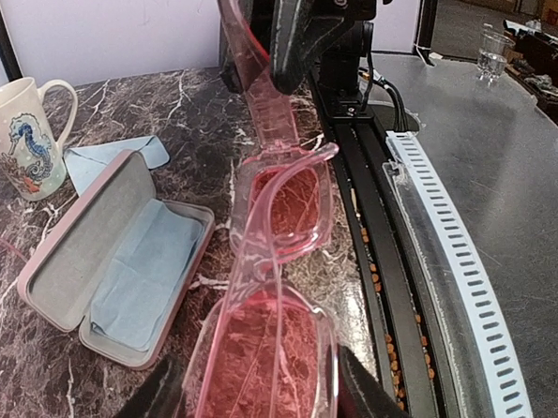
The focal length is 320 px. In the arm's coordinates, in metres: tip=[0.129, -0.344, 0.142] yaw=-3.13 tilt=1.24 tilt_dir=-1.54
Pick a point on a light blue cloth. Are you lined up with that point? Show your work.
Light blue cloth: at (131, 301)
Going straight down, the gripper lands at: (267, 417)
Gap right in the picture ~ -0.112 m
Gap up in the picture ~ 0.091 m
Picture right, in the arm's axes = (cos(yaw), sin(yaw)) = (cos(-3.13), sin(-3.13)) = (-1.000, -0.012)
Picture up, in the arm's axes = (-sin(yaw), cos(yaw)) = (0.012, -1.000)
Move = gap right * picture right + gap up * picture up = -0.112 * (-1.000, -0.012) + 0.091 * (0.012, -1.000) = (0.113, -0.090) m
Target = tip + move = (0.129, -0.344) + (0.113, -0.090) = (0.242, -0.434) m
Distance to move = sqrt(0.113**2 + (-0.090)**2) = 0.144 m
Lined up (within 0.02 m)? 0.144 >= 0.02, so no
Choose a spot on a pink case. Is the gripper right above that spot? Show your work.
Pink case: at (58, 281)
Going straight down, the gripper lands at: (267, 417)
Gap right in the picture ~ -0.149 m
Gap up in the picture ~ 0.074 m
Picture right, in the arm's axes = (cos(yaw), sin(yaw)) = (cos(-3.13), sin(-3.13)) = (-1.000, -0.012)
Picture up, in the arm's axes = (-sin(yaw), cos(yaw)) = (0.012, -1.000)
Move = gap right * picture right + gap up * picture up = -0.149 * (-1.000, -0.012) + 0.074 * (0.012, -1.000) = (0.150, -0.072) m
Target = tip + move = (0.129, -0.344) + (0.150, -0.072) = (0.279, -0.416) m
Distance to move = sqrt(0.150**2 + (-0.072)**2) = 0.166 m
Lined up (within 0.02 m)? 0.166 >= 0.02, so no
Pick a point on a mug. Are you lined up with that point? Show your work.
Mug: at (8, 118)
Going straight down, the gripper lands at: (267, 417)
Gap right in the picture ~ -0.263 m
Gap up in the picture ~ 0.225 m
Picture right, in the arm's axes = (cos(yaw), sin(yaw)) = (cos(-3.13), sin(-3.13)) = (-1.000, -0.012)
Picture up, in the arm's axes = (-sin(yaw), cos(yaw)) = (0.012, -1.000)
Move = gap right * picture right + gap up * picture up = -0.263 * (-1.000, -0.012) + 0.225 * (0.012, -1.000) = (0.266, -0.222) m
Target = tip + move = (0.129, -0.344) + (0.266, -0.222) = (0.395, -0.566) m
Distance to move = sqrt(0.266**2 + (-0.222)**2) = 0.346 m
Lined up (within 0.02 m)? 0.346 >= 0.02, so no
